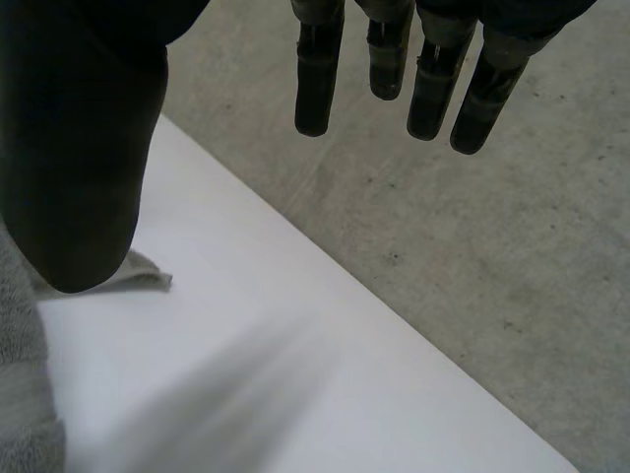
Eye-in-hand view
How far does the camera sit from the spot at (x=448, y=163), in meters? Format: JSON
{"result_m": 0.597}
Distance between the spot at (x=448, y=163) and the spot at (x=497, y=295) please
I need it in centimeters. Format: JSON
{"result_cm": 21.8}
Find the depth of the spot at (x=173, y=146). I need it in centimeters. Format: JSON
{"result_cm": 70.4}
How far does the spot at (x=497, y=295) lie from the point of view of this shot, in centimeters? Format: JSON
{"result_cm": 59.9}
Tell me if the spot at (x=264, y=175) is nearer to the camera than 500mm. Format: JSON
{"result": false}
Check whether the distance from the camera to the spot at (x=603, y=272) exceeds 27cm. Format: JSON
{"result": true}
